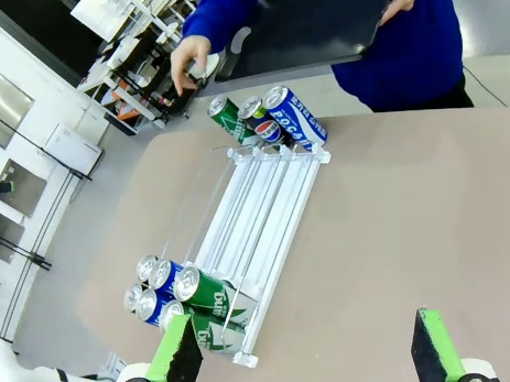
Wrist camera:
Need to know how long the blue can @ (x=284, y=107) is before moving on.
13.0 centimetres

Set the gripper width for the blue can @ (x=284, y=107): how wide is it?
5.1 centimetres

If I'm looking through this camera, how far away is the green can @ (x=223, y=110)?
74.2 centimetres

Find the distance between the rack @ (x=240, y=242) and the blue can @ (x=284, y=107).
25.3 centimetres

